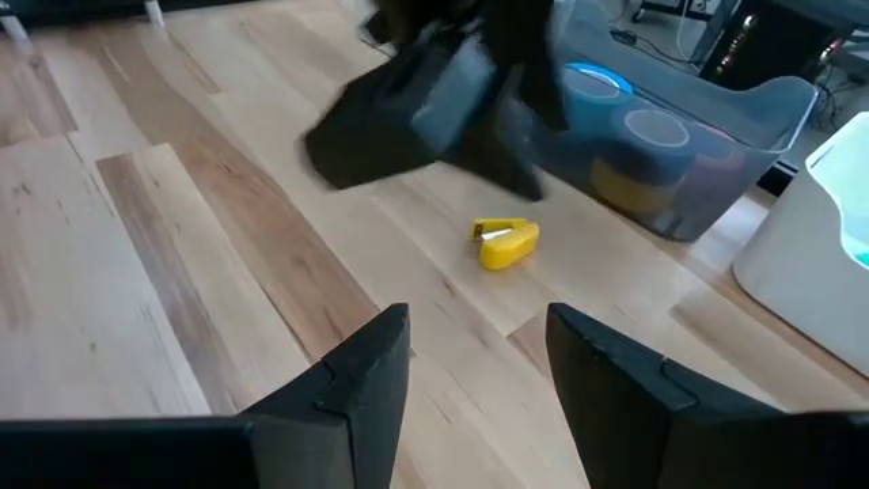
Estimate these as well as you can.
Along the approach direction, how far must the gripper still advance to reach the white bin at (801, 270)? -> 12.4 centimeters ahead.
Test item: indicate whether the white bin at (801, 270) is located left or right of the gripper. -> My answer: right.
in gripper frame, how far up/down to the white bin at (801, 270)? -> It's 4.2 centimeters down in the gripper's frame.
